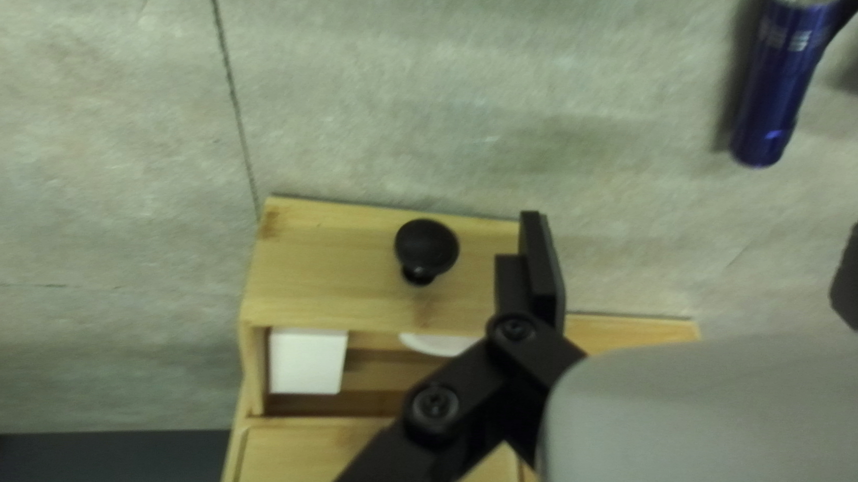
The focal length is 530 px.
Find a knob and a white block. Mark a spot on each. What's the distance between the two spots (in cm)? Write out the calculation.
Knob: pixel (425, 242), depth ≈ 24.8 cm
White block: pixel (308, 349), depth ≈ 29.7 cm
Gap across the image ≈ 9.4 cm
Depth gap = 29.7 − 24.8 = 4.9 cm
Straight-line distance = √(gap across the image² + depth gap²) = √(9.4² + 4.9²) = 10.6 cm
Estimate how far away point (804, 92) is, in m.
0.22
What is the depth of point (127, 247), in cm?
30.6
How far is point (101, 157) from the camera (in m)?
0.25
